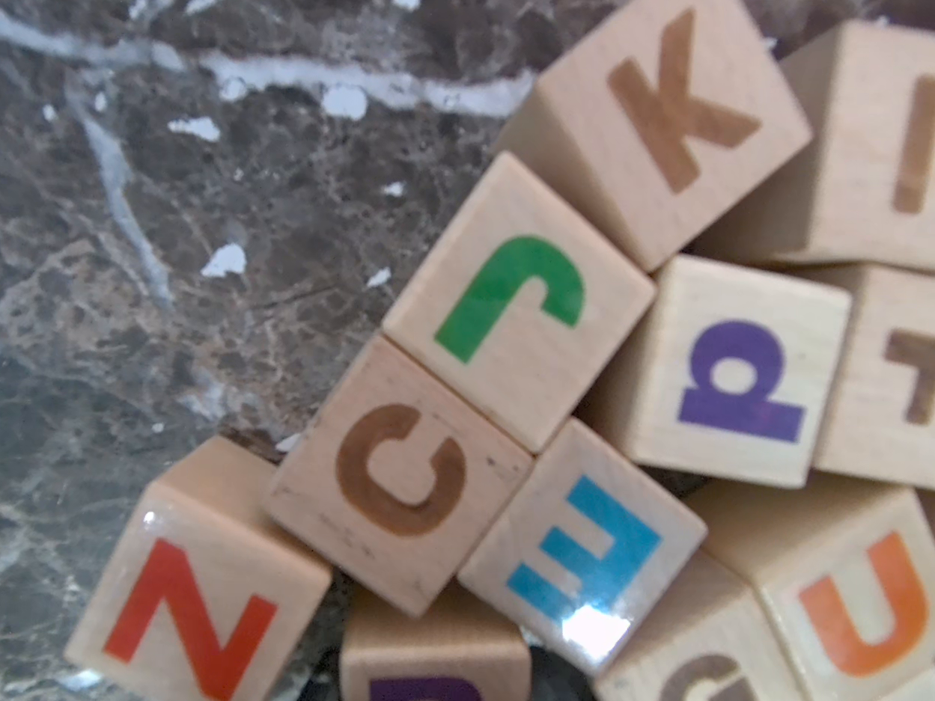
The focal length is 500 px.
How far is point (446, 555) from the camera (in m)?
0.07
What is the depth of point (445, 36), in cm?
9.4
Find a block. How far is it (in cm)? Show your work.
Position in the image: (206, 564)
Opposite edges: (120, 536), (305, 629)
Size in pixels = √((305 - 120)² + (629 - 536)²) = 207 px
Actual size ≈ 2.9 cm
Distance from the camera = focal length · actual size / size in pixels = 500 · 2.9 / 207 = 7.0 cm
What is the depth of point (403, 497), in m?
0.07
